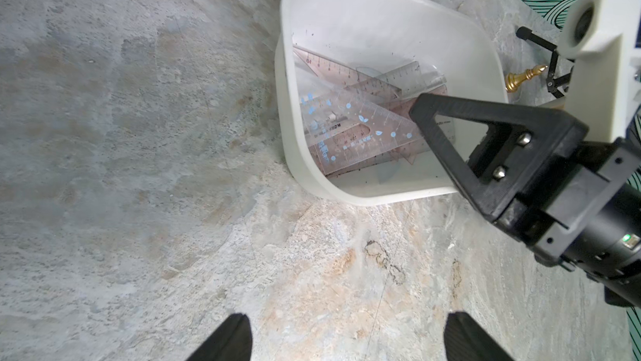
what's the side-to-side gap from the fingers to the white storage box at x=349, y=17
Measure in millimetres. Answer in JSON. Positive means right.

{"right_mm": 1}

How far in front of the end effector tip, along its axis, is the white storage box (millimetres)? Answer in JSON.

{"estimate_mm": 196}

